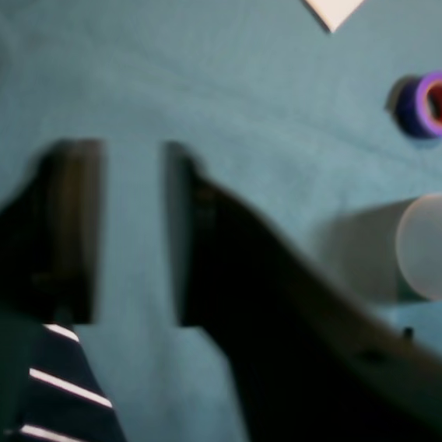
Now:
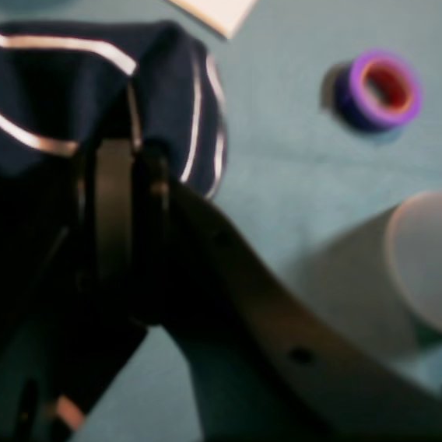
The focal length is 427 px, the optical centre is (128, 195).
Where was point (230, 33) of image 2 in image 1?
[334, 27]
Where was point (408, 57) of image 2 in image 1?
out of view
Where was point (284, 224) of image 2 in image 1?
[331, 191]
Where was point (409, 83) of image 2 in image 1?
out of view
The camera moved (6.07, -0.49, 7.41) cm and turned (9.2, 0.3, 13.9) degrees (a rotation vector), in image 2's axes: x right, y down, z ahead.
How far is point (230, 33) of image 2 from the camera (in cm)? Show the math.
In image 1: (334, 27)
Lens distortion: small
With the camera's turn undone = (334, 27) rotated by (-9.2, -0.3, -13.9) degrees = (284, 61)
Shift in x = 284 - 230 = 54 px
Pixels from centre = 284 - 128 = 156 px
Depth = (focal length × move right - pixels from centre × move ahead) / shift = (427 × 6.07 - 156 × 7.41) / 54 = (2591.89 - 1155.96) / 54 = 1435.93 / 54 = 26.6 cm
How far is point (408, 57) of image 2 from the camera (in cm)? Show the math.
In image 1: out of view, so can't triangulate
Depth by eye ≈ 30.1 cm
